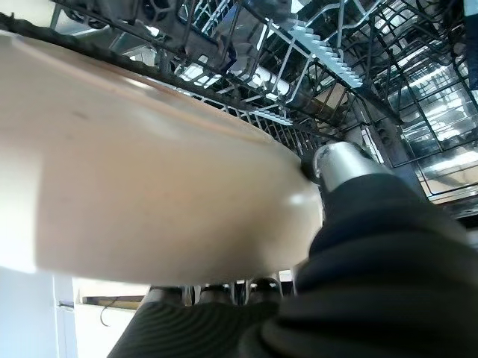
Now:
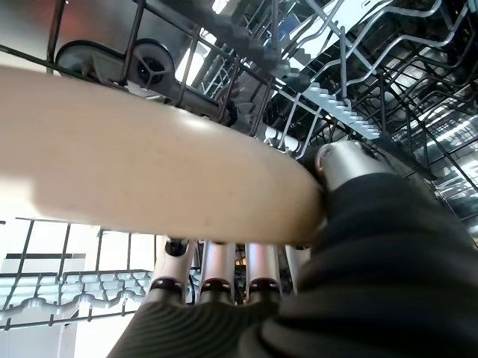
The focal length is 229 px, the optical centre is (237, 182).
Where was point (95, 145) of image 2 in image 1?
[174, 105]
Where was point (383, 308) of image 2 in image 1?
on the gripper
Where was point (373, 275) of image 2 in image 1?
on the gripper
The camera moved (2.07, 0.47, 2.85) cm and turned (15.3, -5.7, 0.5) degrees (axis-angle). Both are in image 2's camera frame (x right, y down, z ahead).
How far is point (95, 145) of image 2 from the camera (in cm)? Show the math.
Match in image 1: (174, 105)
Lens distortion: small
Without the rotation = (174, 105) rotated by (-15.3, 5.7, -0.5) degrees = (200, 170)
Parallax in x = 200 − 95 = 105 px
Pixels from centre = 200 − 237 = -37 px
Depth = (focal length × move right − pixels from centre × move ahead) ÷ parallax = (229 × 2.07 − (-37) × 2.85) ÷ 105 = (474.03 − (-105.45)) ÷ 105 = 579.48 ÷ 105 = 5.5 cm
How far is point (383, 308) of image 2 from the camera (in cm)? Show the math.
Match in image 1: it moves with the camera, so can't triangulate
Depth by eye ≈ 4.0 cm
